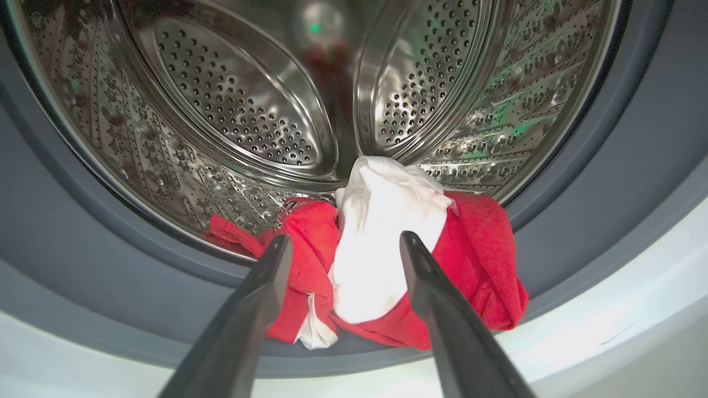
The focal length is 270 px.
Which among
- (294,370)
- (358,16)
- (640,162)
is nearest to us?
(640,162)

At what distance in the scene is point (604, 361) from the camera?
18.9 centimetres

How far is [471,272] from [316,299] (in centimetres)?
10.2

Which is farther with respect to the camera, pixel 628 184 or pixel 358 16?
pixel 358 16

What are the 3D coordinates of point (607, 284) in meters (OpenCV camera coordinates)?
(0.150, 0.054, 0.152)

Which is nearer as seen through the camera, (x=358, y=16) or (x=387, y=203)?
(x=387, y=203)

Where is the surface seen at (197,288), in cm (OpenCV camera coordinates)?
(-9.4, 5.9, 16.4)

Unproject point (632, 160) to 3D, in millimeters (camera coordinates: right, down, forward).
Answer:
(140, -16, 128)

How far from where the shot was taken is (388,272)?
18.5 centimetres

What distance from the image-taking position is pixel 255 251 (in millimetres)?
206

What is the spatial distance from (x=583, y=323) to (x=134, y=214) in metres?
0.297

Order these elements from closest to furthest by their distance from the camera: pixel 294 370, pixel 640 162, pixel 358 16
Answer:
pixel 640 162 → pixel 294 370 → pixel 358 16

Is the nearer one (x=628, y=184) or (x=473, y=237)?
(x=628, y=184)

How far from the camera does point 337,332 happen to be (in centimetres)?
17.6

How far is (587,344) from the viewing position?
188 millimetres

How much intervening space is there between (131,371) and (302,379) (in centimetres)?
9.6

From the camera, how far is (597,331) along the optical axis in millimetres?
183

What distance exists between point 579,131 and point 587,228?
57 mm

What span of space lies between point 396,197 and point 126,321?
161mm

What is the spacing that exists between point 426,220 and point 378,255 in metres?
0.042

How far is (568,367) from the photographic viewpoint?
0.196 metres

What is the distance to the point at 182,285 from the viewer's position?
158 mm

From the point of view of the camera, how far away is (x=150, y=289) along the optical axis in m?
0.140
